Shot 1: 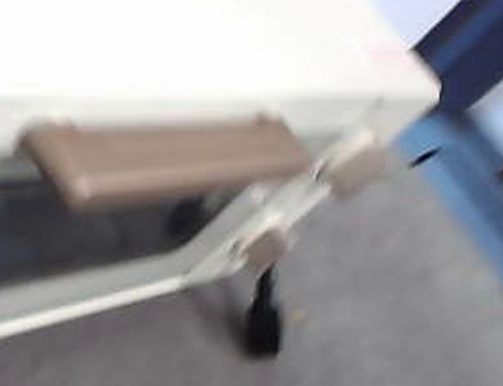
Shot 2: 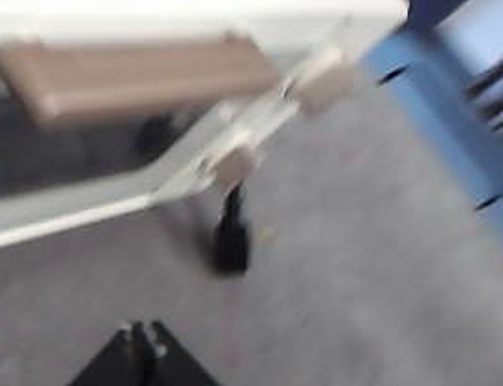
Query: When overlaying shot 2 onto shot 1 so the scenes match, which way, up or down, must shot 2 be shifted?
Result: down
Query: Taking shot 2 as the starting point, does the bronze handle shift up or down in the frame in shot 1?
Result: down
